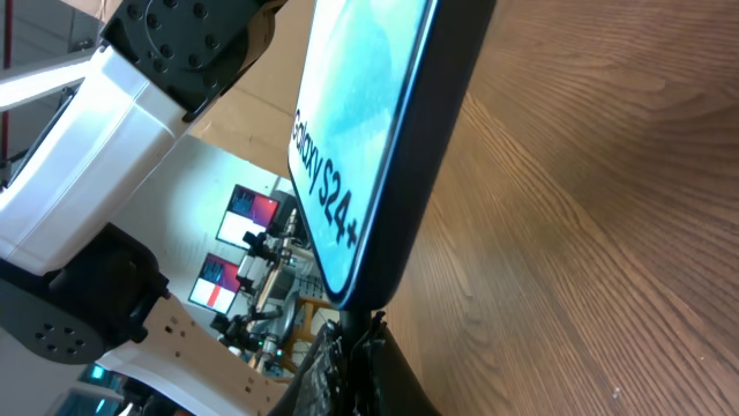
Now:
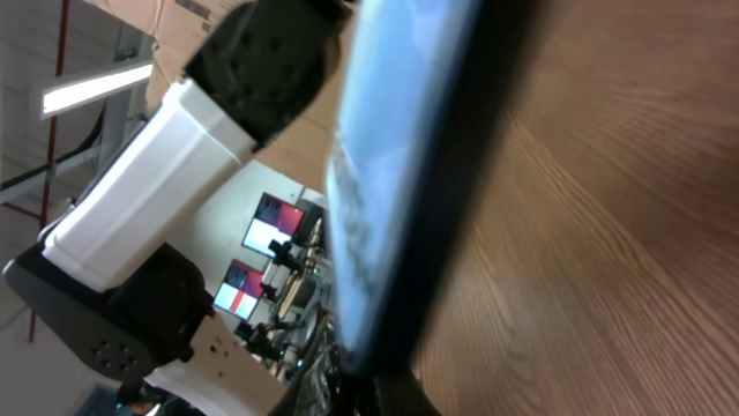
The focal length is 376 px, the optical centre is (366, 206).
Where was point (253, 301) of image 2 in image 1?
[231, 294]
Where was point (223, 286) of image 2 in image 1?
[199, 281]
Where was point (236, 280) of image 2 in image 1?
[212, 274]
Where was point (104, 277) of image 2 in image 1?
[42, 260]
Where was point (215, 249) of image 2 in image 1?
[189, 244]
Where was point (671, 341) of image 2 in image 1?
[604, 292]
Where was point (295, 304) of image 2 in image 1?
[274, 296]
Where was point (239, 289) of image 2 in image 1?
[216, 283]
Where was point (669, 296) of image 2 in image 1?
[603, 251]
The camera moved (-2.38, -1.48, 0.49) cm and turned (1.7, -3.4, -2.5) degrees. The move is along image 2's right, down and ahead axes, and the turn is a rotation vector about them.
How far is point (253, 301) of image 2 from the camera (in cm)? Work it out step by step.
Match in image 1: (231, 294)
Lens distortion: small
Corrected for the turn = (231, 294) rotated by (-1.7, 3.4, 2.5) degrees = (251, 299)
Disparity in x = 251 − 253 = -2 px, too small to triangulate
Depth by eye ≈ 355.0 cm
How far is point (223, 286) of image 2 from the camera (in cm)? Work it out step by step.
Match in image 1: (199, 281)
Lens distortion: small
Corrected for the turn = (199, 281) rotated by (-1.7, 3.4, 2.5) degrees = (221, 284)
Disparity in x = 221 − 223 = -2 px, too small to triangulate
Depth by eye ≈ 358.2 cm
